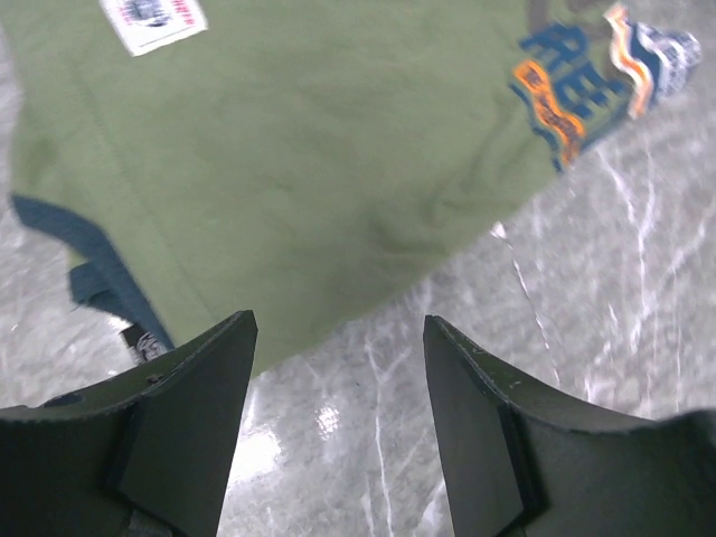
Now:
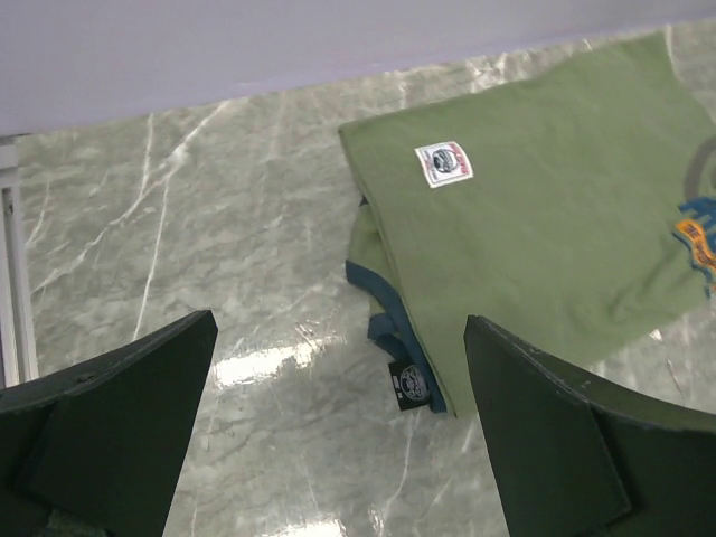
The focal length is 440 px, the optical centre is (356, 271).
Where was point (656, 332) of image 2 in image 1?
[498, 228]
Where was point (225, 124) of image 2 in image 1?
out of view
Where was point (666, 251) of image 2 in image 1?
[501, 112]
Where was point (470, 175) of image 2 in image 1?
[201, 26]
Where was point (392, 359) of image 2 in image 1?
[124, 324]
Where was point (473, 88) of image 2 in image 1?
out of view
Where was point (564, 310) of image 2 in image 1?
[362, 218]
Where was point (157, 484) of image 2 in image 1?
on the gripper
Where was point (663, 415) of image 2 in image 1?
on the gripper
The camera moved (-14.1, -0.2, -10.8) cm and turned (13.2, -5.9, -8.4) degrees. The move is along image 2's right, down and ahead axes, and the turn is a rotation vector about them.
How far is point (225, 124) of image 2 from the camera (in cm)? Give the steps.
In image 1: out of view, so can't triangulate
Depth by eye ~ 38.7 cm
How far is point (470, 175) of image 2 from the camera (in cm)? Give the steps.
In image 1: (201, 26)
Lens distortion: small
Corrected for the turn = (201, 26) rotated by (-13.2, 5.9, 8.4) degrees = (288, 136)
Shift in x = 288 - 470 = -182 px
Pixels from centre = 288 - 356 = -68 px
Depth = (focal length * move right - pixels from centre * move ahead) / shift = (440 * (-14.1) - (-68) * (-10.8)) / (-182) = (-6204 - 734.4) / (-182) = -6938.4 / (-182) = 38.1 cm
